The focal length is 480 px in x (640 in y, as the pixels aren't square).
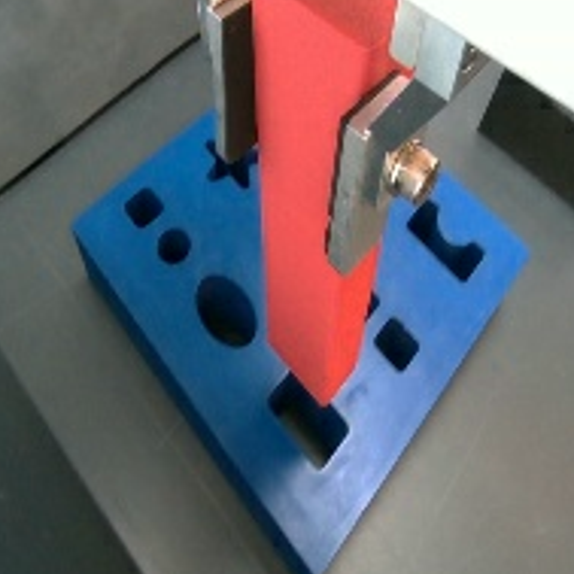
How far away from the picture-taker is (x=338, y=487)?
0.865ft

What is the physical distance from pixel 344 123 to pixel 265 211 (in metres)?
0.070

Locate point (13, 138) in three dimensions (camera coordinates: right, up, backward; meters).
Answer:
(-0.224, 0.092, -0.377)

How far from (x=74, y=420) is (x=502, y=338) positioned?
31.6 centimetres

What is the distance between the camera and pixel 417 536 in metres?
0.307

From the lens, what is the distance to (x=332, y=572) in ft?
0.959

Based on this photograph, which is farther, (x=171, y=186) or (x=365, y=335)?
(x=171, y=186)

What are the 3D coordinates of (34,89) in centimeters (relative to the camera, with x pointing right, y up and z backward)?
(-21.0, 12.4, -38.3)

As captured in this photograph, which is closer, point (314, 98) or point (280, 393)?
point (314, 98)

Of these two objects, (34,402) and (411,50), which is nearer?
(411,50)

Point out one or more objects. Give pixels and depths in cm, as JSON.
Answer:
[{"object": "blue board", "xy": [220, 302], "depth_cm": 33.4}]

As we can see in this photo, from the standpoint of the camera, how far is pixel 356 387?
28.9 centimetres

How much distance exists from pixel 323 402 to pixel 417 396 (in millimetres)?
82

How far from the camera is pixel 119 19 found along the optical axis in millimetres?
421

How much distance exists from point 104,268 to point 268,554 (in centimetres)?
17.0

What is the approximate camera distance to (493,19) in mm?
72

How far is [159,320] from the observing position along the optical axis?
11.50 inches

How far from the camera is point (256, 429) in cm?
27.1
